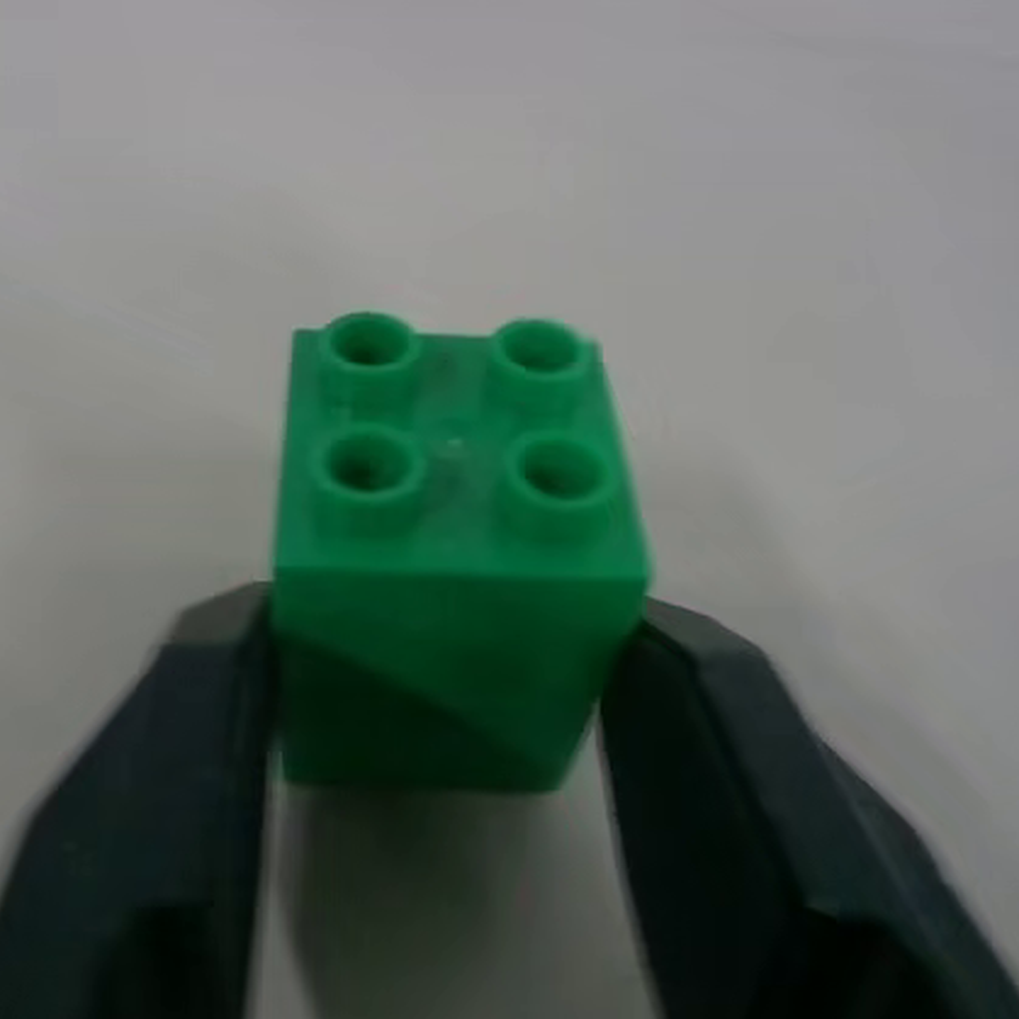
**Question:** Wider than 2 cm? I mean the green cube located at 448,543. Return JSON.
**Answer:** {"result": true}

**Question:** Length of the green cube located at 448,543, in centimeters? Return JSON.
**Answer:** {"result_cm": 4.6}

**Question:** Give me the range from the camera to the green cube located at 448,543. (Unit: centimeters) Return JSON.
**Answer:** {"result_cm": 8.3}

